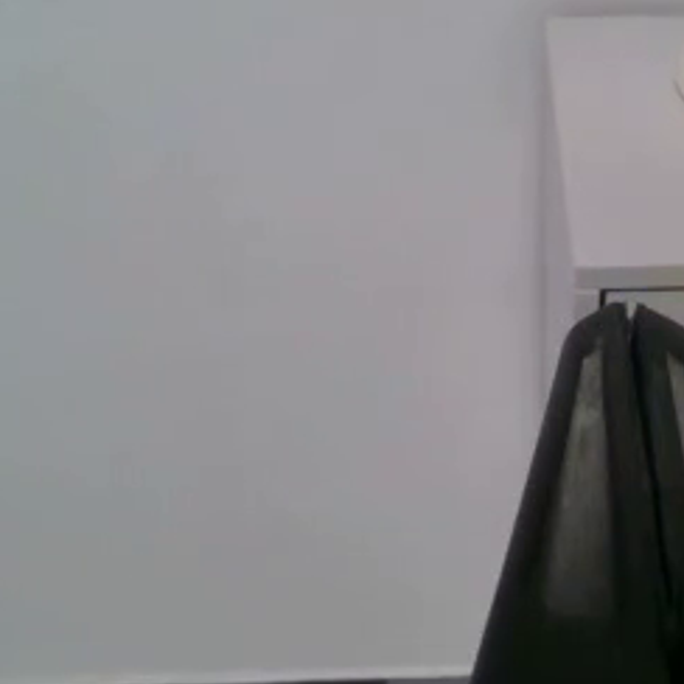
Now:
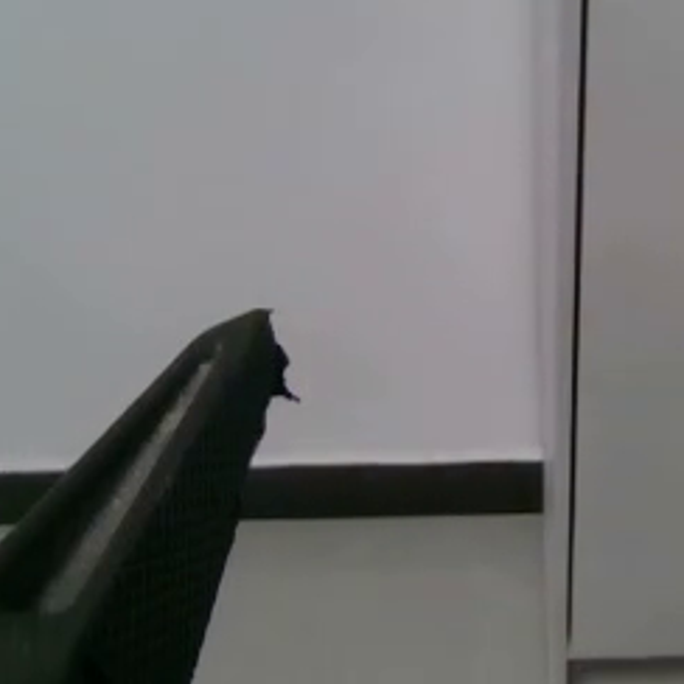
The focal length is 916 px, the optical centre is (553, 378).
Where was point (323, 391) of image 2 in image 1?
[342, 620]
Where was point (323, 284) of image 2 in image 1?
[343, 544]
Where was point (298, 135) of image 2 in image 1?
[321, 437]
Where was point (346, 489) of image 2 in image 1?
out of view
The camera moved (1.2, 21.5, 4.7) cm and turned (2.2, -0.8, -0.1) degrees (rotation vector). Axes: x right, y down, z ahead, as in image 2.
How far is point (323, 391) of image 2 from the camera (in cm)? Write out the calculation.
Match in image 1: (342, 620)
Lens distortion: small
Corrected for the turn = (342, 620) rotated by (-2.2, 0.8, 0.1) degrees = (353, 657)
Parallax in y = 657 - 391 = 266 px
Pixels from centre = 657 - 378 = 279 px
Depth = (focal length · move down - pixels from centre · move ahead) / parallax = (916 · 21.5 - 279 · 4.7) / 266 = (19694 - 1311.3) / 266 = 18382.7 / 266 = 69.1 cm
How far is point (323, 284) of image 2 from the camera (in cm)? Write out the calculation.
Match in image 1: (343, 544)
Lens distortion: small
Corrected for the turn = (343, 544) rotated by (-2.2, 0.8, 0.1) degrees = (355, 580)
Parallax in y = 580 - 284 = 296 px
Pixels from centre = 580 - 378 = 202 px
Depth = (focal length · move down - pixels from centre · move ahead) / parallax = (916 · 21.5 - 202 · 4.7) / 296 = (19694 - 949.4) / 296 = 18744.6 / 296 = 63.3 cm
